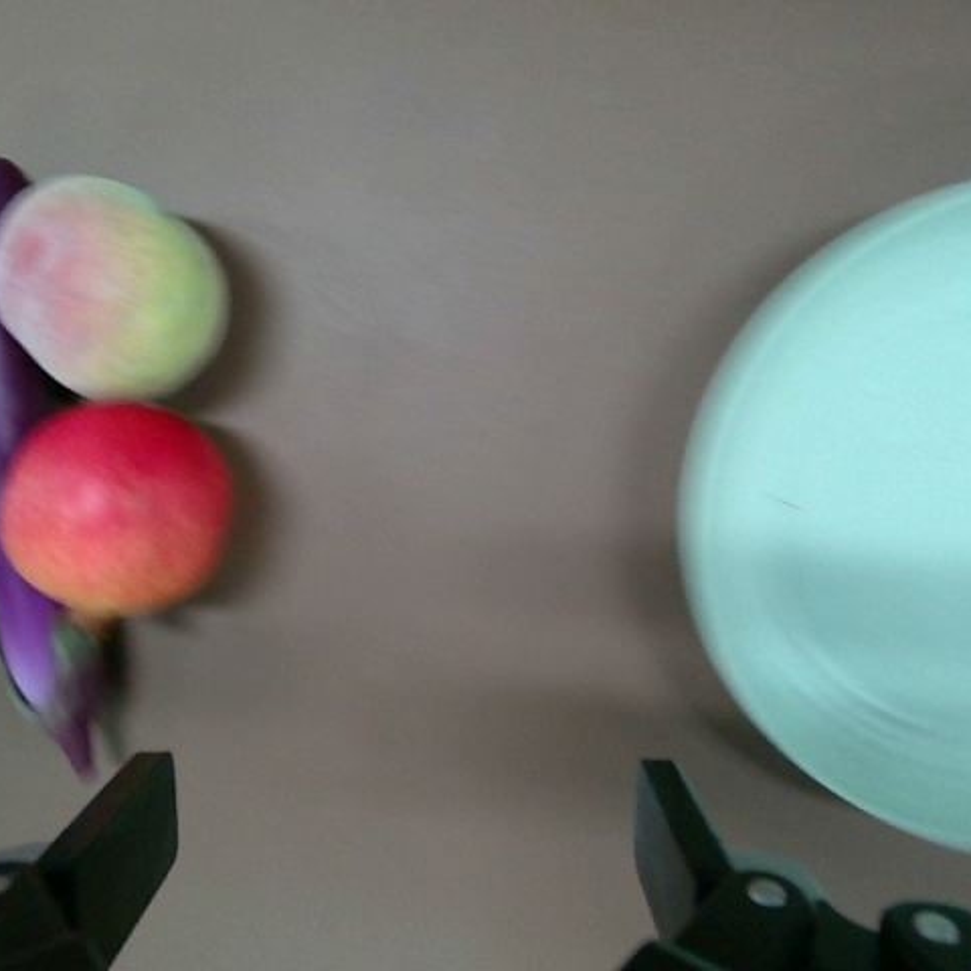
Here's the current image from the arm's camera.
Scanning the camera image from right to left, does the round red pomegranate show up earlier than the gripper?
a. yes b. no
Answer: b
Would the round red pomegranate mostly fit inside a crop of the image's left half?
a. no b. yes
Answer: b
